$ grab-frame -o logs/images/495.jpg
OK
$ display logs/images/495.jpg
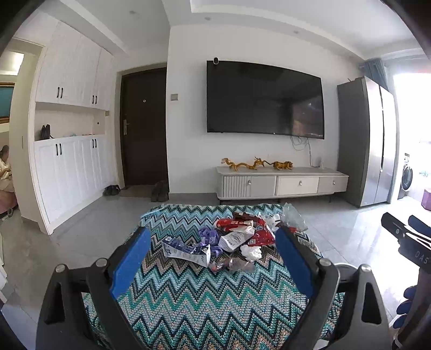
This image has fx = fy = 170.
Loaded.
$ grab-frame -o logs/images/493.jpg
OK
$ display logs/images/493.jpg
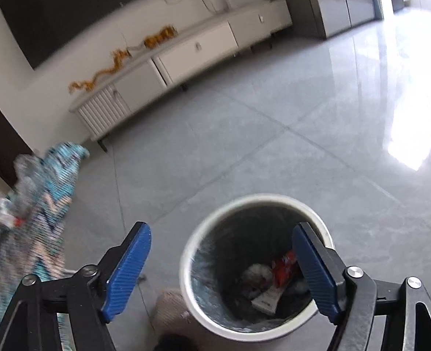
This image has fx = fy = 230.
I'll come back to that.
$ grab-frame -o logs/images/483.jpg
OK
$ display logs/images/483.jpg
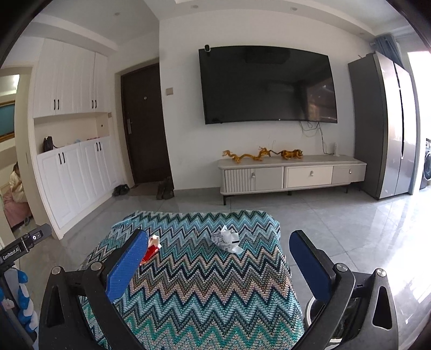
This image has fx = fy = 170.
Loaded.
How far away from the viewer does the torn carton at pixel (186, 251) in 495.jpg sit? about 0.37 meters
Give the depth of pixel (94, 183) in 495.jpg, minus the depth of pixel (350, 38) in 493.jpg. 0.66 meters
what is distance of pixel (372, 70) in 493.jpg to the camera about 0.94 meters
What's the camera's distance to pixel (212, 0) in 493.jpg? about 1.42 meters
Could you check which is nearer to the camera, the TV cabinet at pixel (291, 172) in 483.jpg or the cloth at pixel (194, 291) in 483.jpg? the cloth
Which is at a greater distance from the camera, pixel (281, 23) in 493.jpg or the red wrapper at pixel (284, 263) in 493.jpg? pixel (281, 23) in 493.jpg
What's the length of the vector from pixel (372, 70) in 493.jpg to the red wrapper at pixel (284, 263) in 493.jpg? about 1.18 meters
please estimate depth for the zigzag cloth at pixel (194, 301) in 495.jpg about 0.27 meters
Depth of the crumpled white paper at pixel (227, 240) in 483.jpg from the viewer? about 0.43 meters
